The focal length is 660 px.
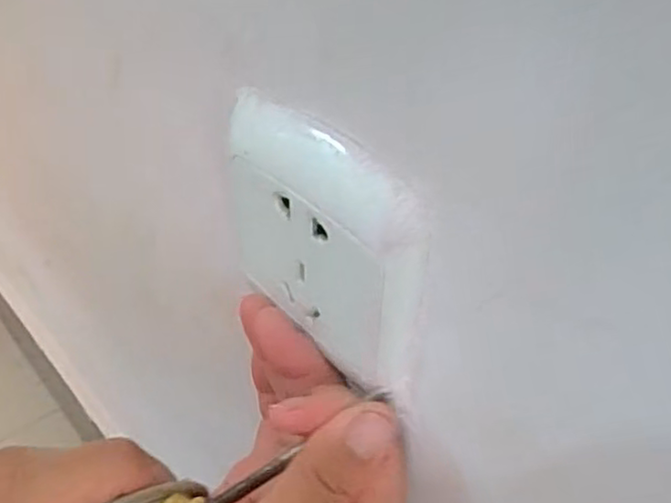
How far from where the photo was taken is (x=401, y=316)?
0.618 ft

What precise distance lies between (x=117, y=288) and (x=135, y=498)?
197mm

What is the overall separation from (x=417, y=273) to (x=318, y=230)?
35 millimetres

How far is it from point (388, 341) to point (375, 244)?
0.033 m

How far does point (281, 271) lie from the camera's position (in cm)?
22.3

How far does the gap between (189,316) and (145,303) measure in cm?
5.1

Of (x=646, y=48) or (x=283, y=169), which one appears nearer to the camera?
(x=283, y=169)

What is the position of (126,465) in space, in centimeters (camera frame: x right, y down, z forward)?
(-6.9, 7.1, 22.0)

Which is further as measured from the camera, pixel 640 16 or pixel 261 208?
pixel 640 16

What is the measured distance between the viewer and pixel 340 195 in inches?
7.23

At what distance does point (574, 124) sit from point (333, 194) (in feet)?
1.228

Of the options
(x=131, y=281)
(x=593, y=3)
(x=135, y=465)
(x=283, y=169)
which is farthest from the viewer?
(x=593, y=3)

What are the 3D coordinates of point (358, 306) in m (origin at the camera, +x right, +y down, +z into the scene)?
(0.007, 0.016, 0.197)

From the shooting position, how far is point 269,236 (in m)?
0.220

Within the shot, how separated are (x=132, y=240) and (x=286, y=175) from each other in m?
0.177

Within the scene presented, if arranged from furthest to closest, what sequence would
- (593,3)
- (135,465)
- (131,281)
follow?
(593,3) > (131,281) > (135,465)

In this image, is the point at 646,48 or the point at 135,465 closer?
the point at 135,465

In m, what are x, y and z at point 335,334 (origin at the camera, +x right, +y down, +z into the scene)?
(0.000, 0.027, 0.213)

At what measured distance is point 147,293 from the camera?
0.360 m

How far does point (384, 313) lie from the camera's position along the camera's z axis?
0.186 metres

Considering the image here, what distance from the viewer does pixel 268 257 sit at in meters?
0.226

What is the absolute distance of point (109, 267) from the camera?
1.298 feet

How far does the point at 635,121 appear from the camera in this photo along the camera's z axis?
49.0 centimetres
